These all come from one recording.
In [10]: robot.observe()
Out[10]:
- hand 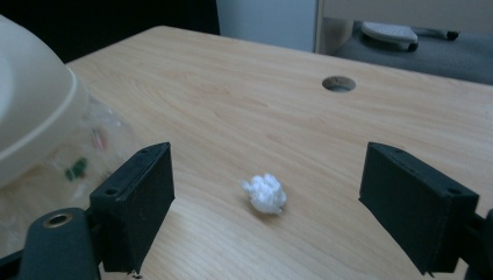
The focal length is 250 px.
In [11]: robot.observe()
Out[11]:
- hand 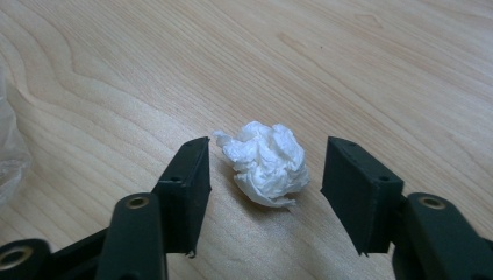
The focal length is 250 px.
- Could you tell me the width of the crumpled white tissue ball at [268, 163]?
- Roughly 1.2 inches
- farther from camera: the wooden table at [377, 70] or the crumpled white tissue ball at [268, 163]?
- The wooden table
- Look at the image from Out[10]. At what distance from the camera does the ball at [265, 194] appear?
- Roughly 8.6 inches
